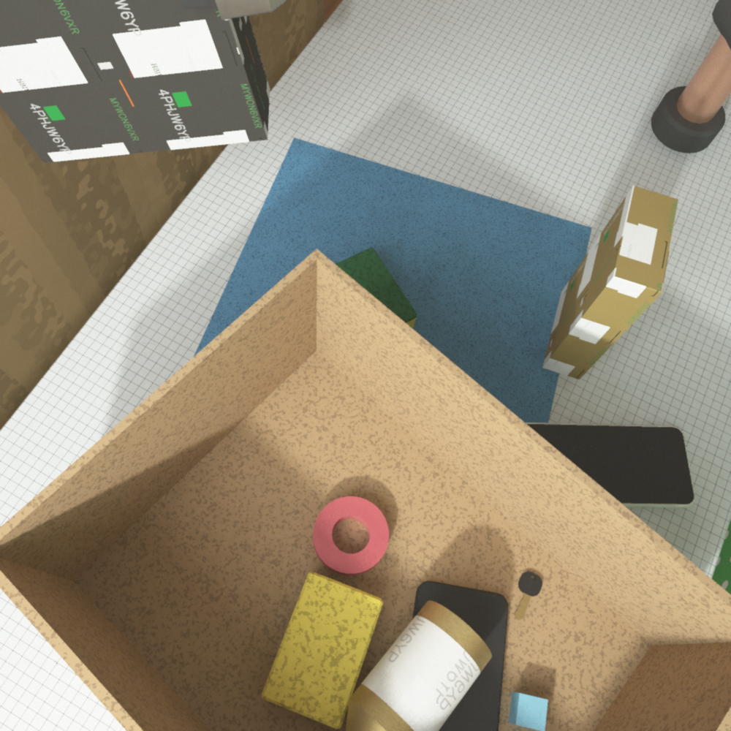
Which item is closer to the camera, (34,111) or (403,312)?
(34,111)

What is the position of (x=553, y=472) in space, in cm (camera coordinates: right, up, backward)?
(13.0, -7.4, -48.5)

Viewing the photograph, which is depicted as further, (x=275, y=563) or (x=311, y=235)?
(x=311, y=235)

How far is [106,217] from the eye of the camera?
0.949 metres

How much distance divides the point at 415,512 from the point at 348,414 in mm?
108

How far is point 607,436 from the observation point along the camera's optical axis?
64.9 cm

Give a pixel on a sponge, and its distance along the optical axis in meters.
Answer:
(323, 650), 0.535 meters

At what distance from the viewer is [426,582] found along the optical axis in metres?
0.585

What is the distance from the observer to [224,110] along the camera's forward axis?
21.49 inches

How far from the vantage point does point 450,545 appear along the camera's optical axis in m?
0.606

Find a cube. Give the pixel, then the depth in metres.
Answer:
[528, 711], 0.539 metres

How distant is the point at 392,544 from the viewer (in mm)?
603

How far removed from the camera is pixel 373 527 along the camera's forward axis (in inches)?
23.19

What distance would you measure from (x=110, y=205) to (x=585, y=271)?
0.642m

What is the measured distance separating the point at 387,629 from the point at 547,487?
0.184 meters

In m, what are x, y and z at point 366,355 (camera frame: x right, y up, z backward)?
(0.001, 0.008, -0.582)

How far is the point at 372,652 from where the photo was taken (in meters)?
0.569

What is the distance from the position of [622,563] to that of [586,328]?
0.194 m
